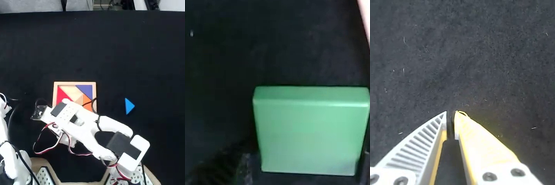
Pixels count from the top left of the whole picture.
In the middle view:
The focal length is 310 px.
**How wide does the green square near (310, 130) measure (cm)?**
I'd put it at 3.6 centimeters.

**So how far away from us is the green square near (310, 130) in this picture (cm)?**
The camera is 10.5 centimeters from the green square near (310, 130).

